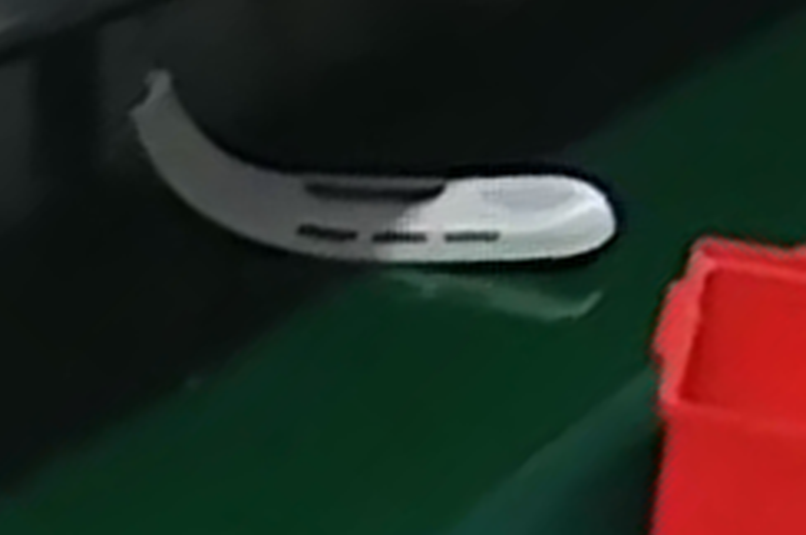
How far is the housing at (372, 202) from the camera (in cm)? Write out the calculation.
Endpoints: (130, 119), (612, 242)
Real size: about 20.7 cm
Apparent size = sqrt((612 - 130)^2 + (242 - 119)^2) = 497 px
Focal length: about 2380 px
Distance from the camera = focal length * real size / apparent size = 2380 * 20.7 / 497 = 99.1 cm
